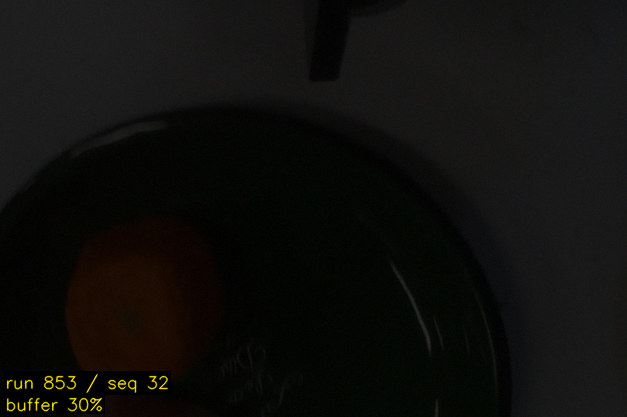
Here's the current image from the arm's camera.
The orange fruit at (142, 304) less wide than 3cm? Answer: Nope.
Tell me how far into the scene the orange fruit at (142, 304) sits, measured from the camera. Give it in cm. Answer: The orange fruit at (142, 304) sits about 29.8cm away.
